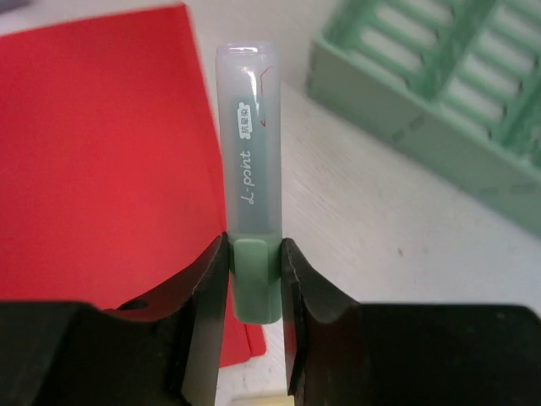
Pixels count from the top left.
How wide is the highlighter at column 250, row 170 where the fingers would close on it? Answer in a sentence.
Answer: The highlighter at column 250, row 170 measures 2.2 centimeters across.
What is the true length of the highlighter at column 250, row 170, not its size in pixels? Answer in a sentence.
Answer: The length of the highlighter at column 250, row 170 is about 11.0 centimeters.
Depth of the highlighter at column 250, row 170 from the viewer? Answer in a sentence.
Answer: The range from the camera to the highlighter at column 250, row 170 is 12.3 centimeters.
